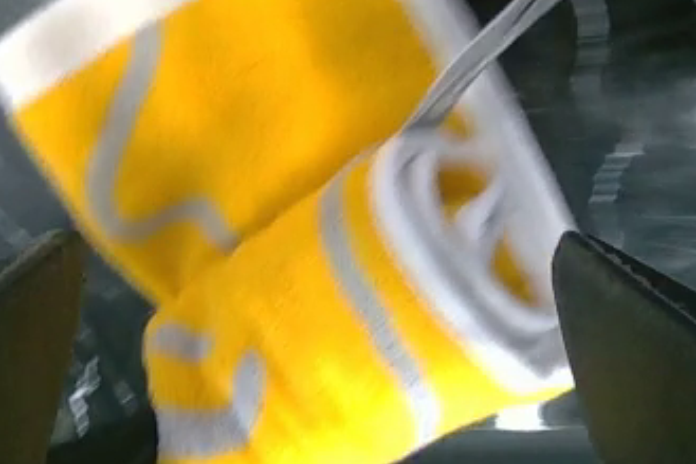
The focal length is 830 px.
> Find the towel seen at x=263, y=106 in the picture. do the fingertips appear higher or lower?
lower
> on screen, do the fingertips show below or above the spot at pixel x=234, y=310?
above
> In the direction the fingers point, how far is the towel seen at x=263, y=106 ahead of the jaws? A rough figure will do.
5 cm
